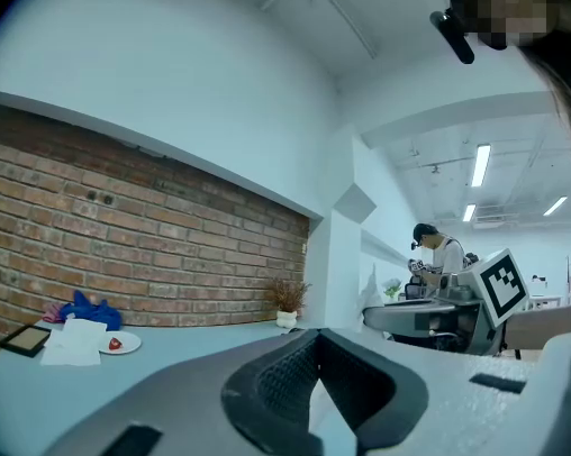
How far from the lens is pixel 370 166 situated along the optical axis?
48.00 inches

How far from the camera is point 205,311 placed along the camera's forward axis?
0.68m

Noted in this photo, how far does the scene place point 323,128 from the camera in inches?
49.18

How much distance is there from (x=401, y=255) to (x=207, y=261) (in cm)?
274.2

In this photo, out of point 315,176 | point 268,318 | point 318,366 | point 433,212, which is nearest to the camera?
point 318,366

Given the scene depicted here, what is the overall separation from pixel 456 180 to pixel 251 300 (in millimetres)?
4240

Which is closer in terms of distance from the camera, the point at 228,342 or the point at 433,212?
the point at 228,342

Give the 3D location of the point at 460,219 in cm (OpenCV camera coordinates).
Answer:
(510.3, -40.9, 346.7)

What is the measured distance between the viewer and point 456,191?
2.69 metres

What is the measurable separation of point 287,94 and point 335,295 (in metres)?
1.38

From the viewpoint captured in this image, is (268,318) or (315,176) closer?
(268,318)

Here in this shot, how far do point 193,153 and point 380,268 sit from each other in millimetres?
2442

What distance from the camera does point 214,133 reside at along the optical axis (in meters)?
0.69

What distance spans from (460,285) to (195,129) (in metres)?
0.90

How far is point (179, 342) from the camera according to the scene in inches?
18.55

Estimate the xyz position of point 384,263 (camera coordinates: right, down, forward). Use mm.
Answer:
(1511, 527, 2266)

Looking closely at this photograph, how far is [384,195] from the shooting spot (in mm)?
2063

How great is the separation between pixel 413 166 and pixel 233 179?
3.17 metres

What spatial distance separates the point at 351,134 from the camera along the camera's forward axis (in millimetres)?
1124

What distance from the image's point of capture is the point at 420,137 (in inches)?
75.96

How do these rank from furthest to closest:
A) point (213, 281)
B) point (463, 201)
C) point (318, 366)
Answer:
point (463, 201)
point (213, 281)
point (318, 366)

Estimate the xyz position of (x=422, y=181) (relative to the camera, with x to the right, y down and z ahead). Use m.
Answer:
(2.740, -1.046, 2.778)
